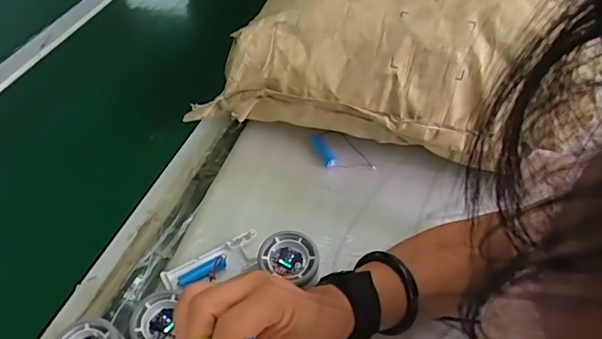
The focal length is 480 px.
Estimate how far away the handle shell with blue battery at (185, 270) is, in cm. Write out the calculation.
Opposite edges: (161, 280), (256, 234)
Real span ≈ 10.8 cm
Span in the image = sqrt((256 - 161)^2 + (280 - 234)^2) = 106 px
Depth = focal length * real span / span in the image = 480 * 10.8 / 106 = 48.9 cm
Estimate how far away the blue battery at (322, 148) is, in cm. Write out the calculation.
Opposite edges: (314, 134), (333, 166)
Real span ≈ 4.6 cm
Span in the image = sqrt((333 - 314)^2 + (166 - 134)^2) = 37 px
Depth = focal length * real span / span in the image = 480 * 4.6 / 37 = 59.7 cm
